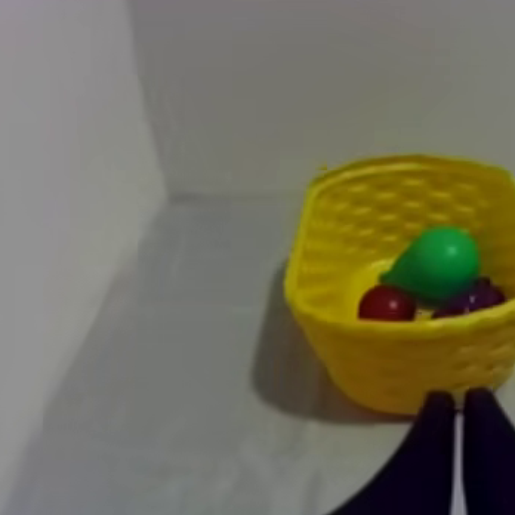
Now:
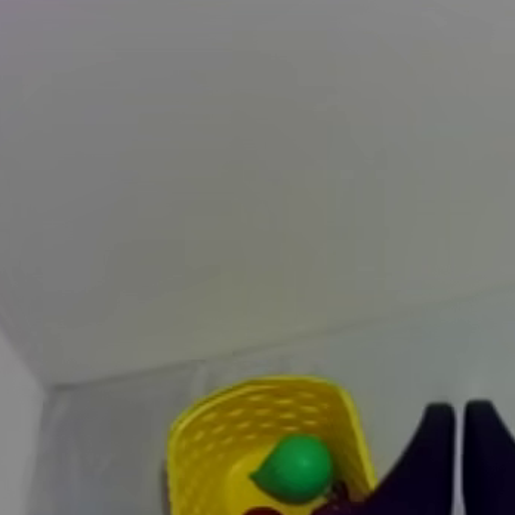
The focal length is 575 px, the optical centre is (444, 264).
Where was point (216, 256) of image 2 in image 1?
[390, 66]
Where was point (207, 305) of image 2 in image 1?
[368, 121]
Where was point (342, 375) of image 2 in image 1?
hidden
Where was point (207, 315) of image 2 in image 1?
[365, 134]
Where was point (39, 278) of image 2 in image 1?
[206, 63]
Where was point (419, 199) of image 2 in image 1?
out of view
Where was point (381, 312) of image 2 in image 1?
out of view
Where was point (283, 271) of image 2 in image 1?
[452, 97]
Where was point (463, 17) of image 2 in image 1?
out of view
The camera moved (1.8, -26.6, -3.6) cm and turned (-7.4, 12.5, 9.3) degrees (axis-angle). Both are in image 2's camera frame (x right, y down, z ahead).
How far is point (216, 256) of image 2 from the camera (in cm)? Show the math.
Match in image 1: (390, 66)
Lens distortion: too large to triangulate
Estimated depth ~ 58.9 cm
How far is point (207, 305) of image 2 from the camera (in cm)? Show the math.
Match in image 1: (368, 121)
Lens distortion: too large to triangulate
Estimated depth ~ 62.2 cm
